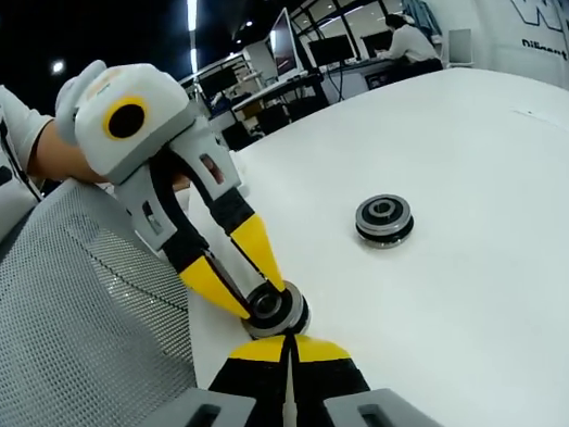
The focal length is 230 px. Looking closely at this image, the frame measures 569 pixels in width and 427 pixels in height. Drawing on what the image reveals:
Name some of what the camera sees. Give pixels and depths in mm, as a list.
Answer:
- wheel [274,309]: 125 mm

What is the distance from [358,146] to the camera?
0.307m

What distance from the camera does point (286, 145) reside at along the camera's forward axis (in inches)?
17.44

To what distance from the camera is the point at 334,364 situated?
72mm

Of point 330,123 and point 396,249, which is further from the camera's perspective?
point 330,123

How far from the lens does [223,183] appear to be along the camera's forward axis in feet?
0.450

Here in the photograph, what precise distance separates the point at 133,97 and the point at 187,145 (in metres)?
0.054

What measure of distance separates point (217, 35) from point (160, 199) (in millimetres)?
4775

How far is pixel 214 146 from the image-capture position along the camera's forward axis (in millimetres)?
142

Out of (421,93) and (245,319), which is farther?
(421,93)

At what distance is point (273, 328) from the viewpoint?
0.117 metres

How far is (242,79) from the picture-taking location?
3.410 meters

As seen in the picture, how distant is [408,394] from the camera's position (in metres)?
0.070

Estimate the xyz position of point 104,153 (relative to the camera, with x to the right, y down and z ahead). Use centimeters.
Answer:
(-10.5, -3.7, 10.2)

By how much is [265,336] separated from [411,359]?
0.263ft

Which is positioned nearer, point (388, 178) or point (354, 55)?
point (388, 178)

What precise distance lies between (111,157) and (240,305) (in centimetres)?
11.9

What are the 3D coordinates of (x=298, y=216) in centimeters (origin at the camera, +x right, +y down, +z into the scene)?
(1.3, 0.3, 22.7)
